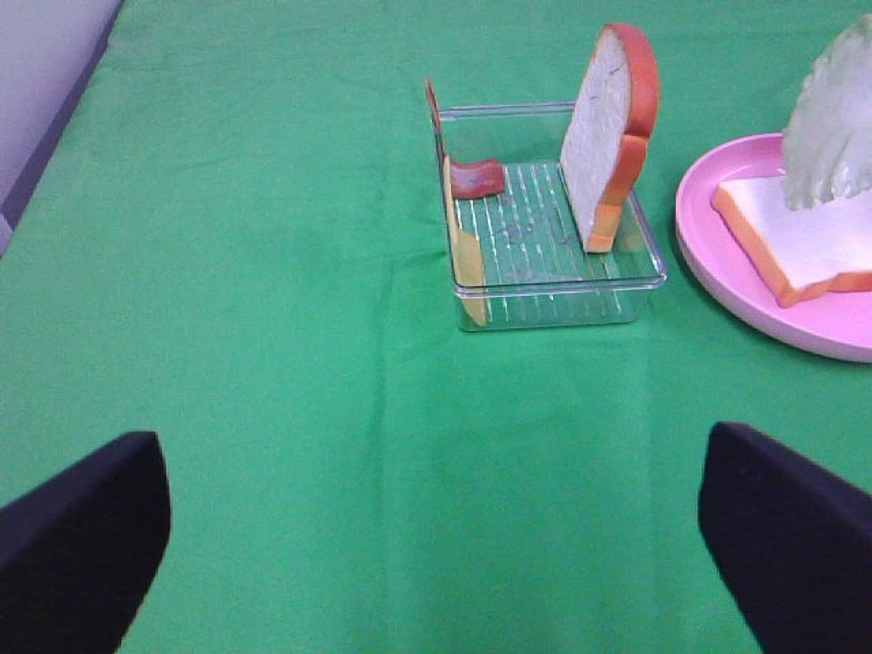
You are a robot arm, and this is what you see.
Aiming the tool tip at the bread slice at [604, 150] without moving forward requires 11.8cm right and 0.5cm up.
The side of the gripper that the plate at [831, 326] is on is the right.
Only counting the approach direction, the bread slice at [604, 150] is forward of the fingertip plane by 34.7cm.
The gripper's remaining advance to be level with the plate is 29.9cm.
